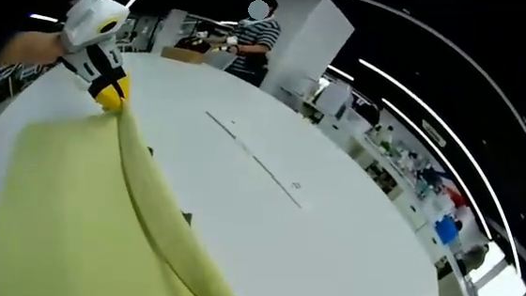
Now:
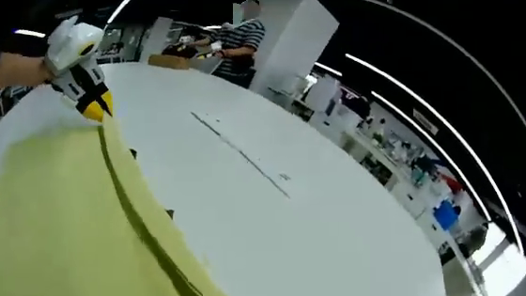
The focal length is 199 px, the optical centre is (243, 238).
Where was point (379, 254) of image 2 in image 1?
[379, 265]
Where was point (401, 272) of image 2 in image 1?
[398, 285]
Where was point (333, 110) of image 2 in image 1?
[343, 115]
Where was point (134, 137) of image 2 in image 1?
[151, 133]
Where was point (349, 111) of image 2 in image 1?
[359, 117]
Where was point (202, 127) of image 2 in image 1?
[217, 128]
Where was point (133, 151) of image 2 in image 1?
[150, 149]
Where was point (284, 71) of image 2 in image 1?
[297, 72]
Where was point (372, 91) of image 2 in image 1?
[383, 98]
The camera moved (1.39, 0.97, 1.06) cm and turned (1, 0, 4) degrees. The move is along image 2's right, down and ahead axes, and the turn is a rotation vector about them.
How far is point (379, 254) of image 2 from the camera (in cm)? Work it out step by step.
Same point in image 1: (379, 265)
Lens distortion: too large to triangulate
Depth by eye ≈ 27.4 cm
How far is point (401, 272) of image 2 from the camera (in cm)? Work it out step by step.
Same point in image 1: (398, 285)
Lens distortion: too large to triangulate
Depth by eye ≈ 27.0 cm
